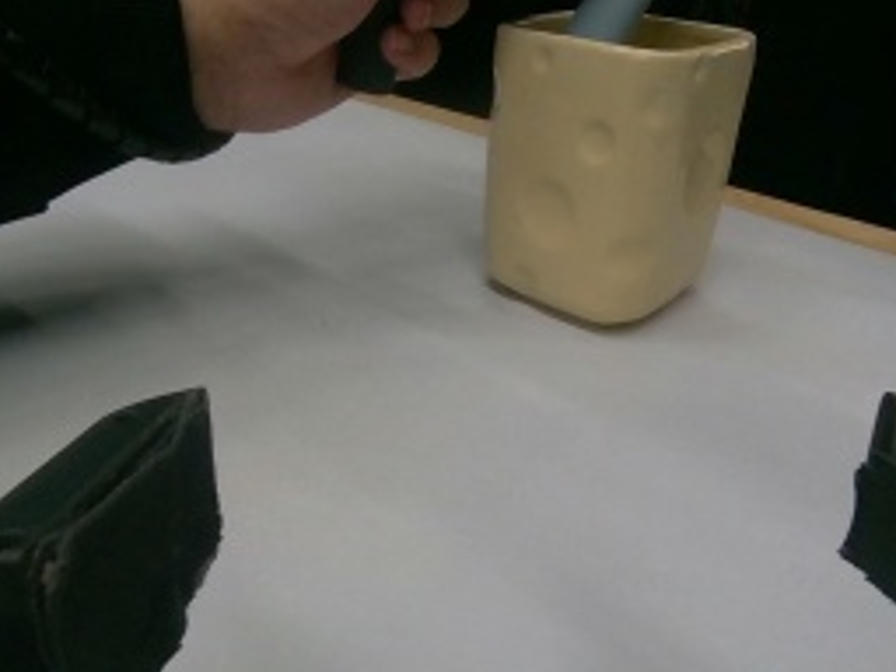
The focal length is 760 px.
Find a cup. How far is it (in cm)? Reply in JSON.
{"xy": [614, 162], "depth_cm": 27.9}
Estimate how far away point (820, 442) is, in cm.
26.2
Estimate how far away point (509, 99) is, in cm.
29.3
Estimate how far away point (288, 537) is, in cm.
21.6
